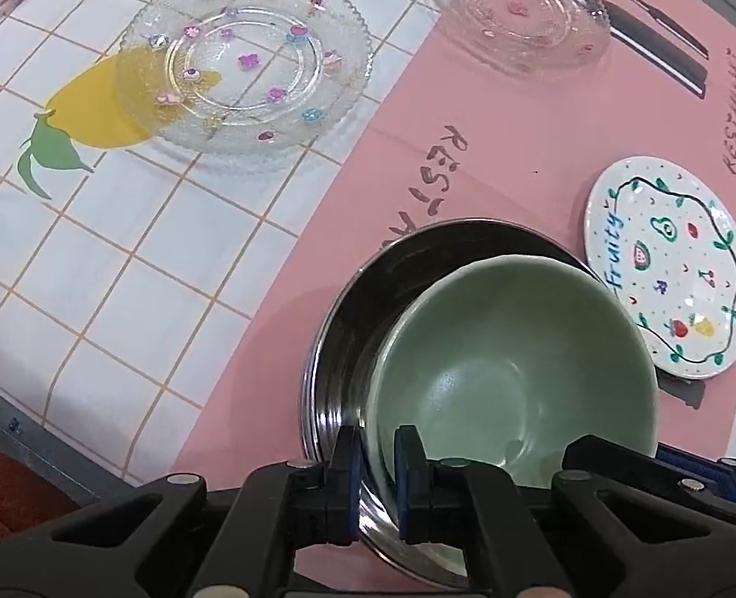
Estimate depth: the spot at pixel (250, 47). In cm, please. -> ~30 centimetres.
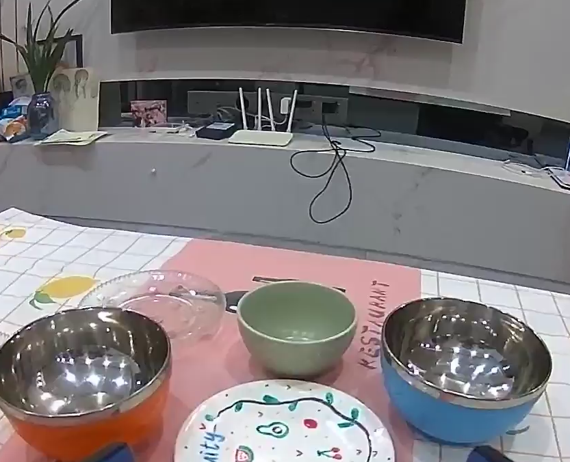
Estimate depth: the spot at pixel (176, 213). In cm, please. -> ~173 centimetres.
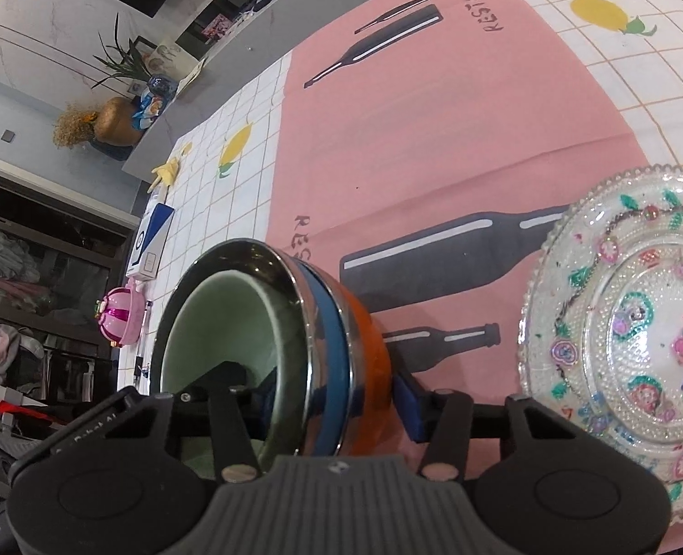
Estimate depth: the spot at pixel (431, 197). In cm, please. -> ~21 centimetres.
